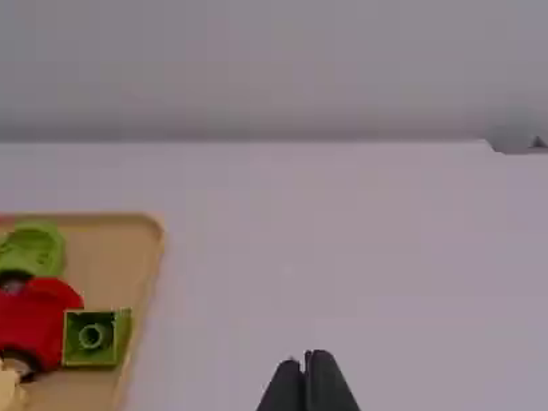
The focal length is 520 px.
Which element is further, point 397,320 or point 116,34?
point 116,34

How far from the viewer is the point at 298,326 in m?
0.349

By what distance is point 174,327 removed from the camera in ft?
1.153

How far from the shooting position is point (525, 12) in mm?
514

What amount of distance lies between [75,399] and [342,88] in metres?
0.398

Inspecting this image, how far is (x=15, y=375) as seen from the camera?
0.941ft

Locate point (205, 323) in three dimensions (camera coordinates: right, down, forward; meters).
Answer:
(-0.046, 0.079, 0.354)

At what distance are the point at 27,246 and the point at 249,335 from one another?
0.179m

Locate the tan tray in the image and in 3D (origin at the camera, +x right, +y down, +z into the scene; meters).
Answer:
(119, 250), at (-0.120, 0.035, 0.415)

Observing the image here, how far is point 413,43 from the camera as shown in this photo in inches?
21.02

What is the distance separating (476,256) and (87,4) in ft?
1.417

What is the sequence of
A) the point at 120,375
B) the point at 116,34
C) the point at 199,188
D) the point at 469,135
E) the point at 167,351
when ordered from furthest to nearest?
the point at 469,135 > the point at 116,34 > the point at 199,188 > the point at 167,351 > the point at 120,375

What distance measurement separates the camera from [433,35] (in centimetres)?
52.8

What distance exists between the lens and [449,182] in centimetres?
49.1

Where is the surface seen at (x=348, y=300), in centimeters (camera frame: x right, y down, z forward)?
(5.2, 6.7, 36.6)

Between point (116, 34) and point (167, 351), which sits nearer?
point (167, 351)

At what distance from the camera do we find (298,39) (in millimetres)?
533

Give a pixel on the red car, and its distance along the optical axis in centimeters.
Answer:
(39,320), 32.0 centimeters

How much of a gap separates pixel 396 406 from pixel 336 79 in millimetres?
362
